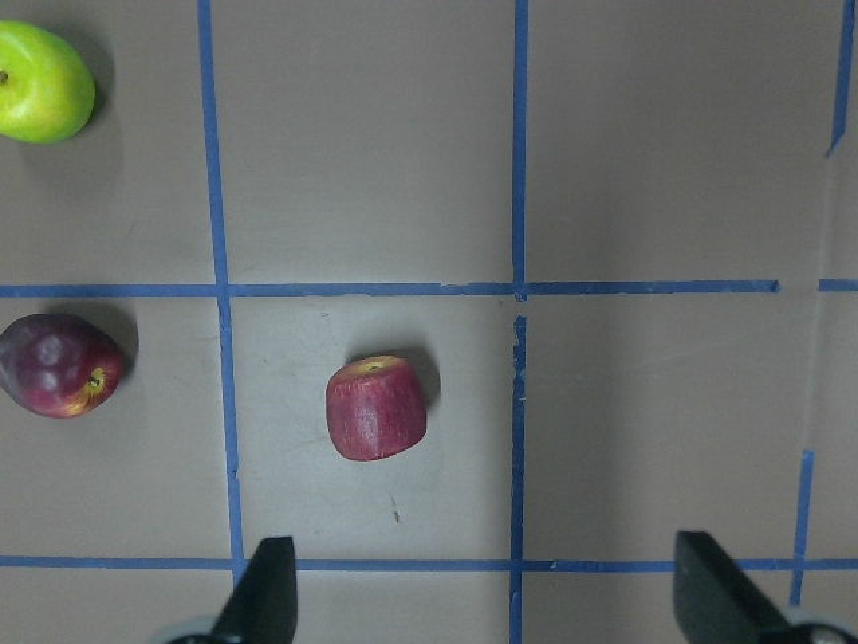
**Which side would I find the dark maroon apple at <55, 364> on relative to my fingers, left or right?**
left

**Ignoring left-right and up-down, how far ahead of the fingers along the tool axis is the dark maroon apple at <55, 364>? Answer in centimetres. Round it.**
about 29 cm

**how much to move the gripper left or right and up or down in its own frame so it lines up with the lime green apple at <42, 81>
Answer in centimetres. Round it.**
28 cm to the left, 19 cm up

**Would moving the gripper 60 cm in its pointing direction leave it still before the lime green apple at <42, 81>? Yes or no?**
no

